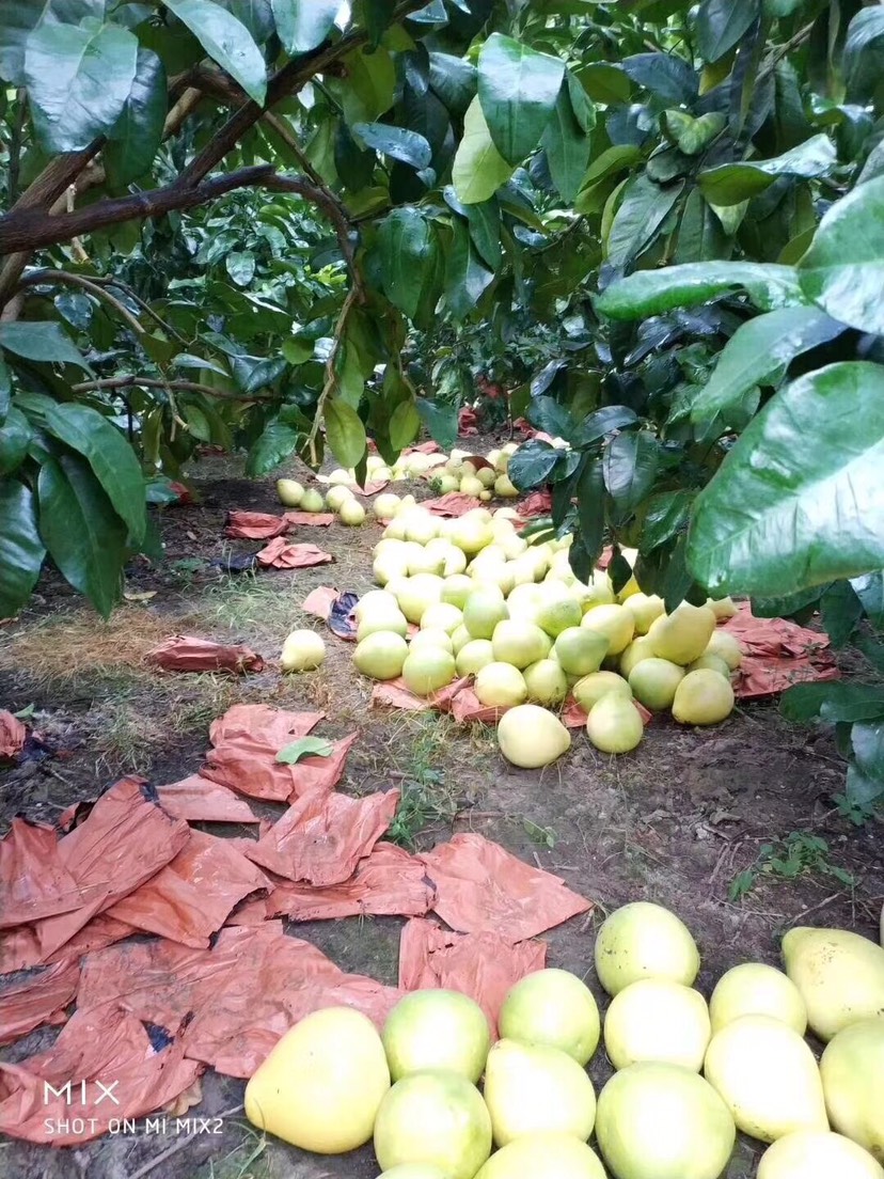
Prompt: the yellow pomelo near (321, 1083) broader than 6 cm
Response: Yes

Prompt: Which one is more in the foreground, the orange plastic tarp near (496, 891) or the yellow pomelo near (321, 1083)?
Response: I'd say the yellow pomelo.

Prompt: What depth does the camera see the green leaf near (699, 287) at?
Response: Approximately 52.6 cm.

